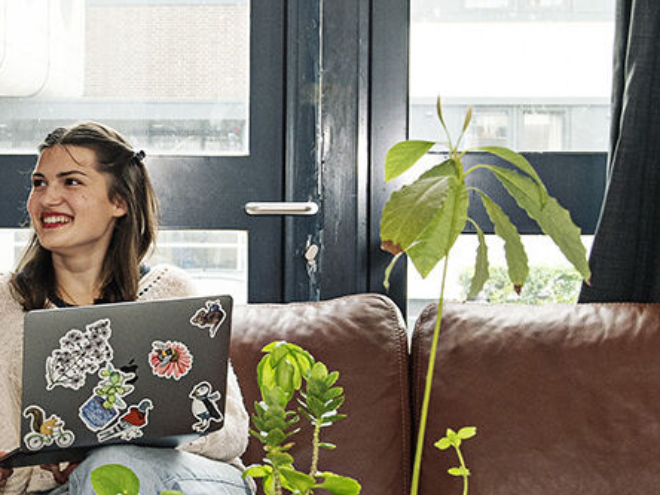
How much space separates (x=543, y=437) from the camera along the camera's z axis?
2627mm

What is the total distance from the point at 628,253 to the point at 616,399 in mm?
402

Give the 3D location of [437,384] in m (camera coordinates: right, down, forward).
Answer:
(0.20, 0.25, 2.70)

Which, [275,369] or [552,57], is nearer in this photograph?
[275,369]

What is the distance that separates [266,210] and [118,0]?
0.57 metres

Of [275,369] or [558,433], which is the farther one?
[558,433]

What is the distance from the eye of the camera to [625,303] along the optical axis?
279 centimetres

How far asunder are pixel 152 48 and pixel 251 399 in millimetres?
930

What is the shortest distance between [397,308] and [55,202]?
0.78m

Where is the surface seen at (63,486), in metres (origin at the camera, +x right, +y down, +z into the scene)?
(-0.43, 0.39, 2.28)

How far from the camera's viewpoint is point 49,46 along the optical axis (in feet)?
10.2

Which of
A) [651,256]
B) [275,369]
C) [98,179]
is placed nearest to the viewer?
[275,369]

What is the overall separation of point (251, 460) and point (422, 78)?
102 centimetres

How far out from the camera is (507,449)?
2.62 m

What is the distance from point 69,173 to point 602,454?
3.51 ft

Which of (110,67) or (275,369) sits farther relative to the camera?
(110,67)

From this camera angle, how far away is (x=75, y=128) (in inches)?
98.4

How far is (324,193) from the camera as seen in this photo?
312 centimetres

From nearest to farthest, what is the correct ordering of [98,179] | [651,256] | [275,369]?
[275,369]
[98,179]
[651,256]

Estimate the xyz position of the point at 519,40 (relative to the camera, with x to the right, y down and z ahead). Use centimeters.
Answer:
(41, -45, 315)

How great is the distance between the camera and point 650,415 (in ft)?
8.64

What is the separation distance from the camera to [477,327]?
273 centimetres

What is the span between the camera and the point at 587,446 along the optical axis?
2616 millimetres
